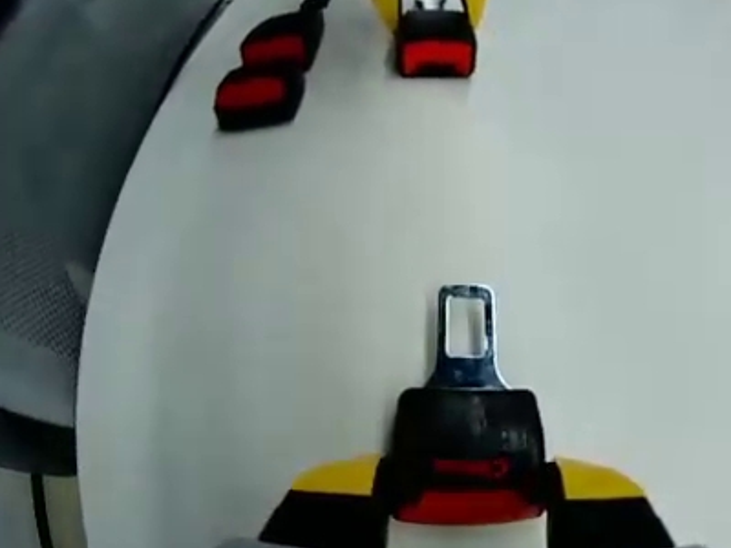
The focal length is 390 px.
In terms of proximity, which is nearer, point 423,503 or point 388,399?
point 423,503

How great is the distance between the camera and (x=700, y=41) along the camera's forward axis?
0.927 ft

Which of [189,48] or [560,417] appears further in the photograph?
[189,48]

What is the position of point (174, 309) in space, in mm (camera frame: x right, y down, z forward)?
(-94, 16, 171)

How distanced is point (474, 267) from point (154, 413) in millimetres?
160

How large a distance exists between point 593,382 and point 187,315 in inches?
7.16

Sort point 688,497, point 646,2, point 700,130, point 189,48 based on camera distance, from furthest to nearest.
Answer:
1. point 646,2
2. point 189,48
3. point 700,130
4. point 688,497

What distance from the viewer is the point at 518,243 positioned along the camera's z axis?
0.545ft

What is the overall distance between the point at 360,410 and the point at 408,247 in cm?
7.3

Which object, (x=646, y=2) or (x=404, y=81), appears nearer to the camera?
(x=404, y=81)

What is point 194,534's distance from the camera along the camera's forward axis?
12.4 centimetres

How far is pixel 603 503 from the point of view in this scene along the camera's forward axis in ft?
0.211

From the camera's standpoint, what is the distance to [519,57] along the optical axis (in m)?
0.238

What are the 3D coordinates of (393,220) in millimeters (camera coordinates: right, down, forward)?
(13, -25, 178)

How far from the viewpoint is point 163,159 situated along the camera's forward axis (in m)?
0.222

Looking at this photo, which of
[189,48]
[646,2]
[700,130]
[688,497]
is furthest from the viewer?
[646,2]

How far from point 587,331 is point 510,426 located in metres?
0.063

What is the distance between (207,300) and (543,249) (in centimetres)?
15.7

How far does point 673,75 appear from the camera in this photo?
23.4 centimetres

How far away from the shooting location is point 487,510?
98 mm

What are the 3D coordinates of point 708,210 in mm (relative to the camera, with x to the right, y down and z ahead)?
(204, -43, 164)

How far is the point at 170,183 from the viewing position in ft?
0.690

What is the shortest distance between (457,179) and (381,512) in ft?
0.504
